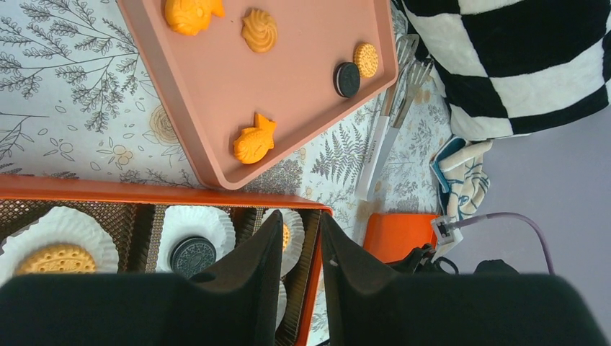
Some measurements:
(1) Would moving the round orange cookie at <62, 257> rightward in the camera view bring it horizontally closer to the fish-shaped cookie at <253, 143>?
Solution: yes
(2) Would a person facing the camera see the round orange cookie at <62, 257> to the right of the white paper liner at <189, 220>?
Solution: yes
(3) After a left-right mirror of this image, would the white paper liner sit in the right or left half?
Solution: right
